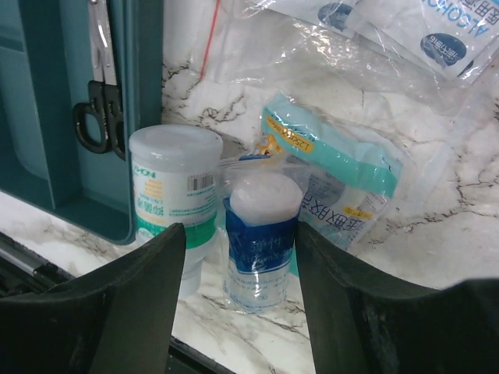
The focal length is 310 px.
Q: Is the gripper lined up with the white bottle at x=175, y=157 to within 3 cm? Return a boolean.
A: False
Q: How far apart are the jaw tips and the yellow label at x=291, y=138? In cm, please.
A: 5.0
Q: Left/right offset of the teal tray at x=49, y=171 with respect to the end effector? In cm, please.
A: left by 13.3
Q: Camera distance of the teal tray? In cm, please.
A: 20.9
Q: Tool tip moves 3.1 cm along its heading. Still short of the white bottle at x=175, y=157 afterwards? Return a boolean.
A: False
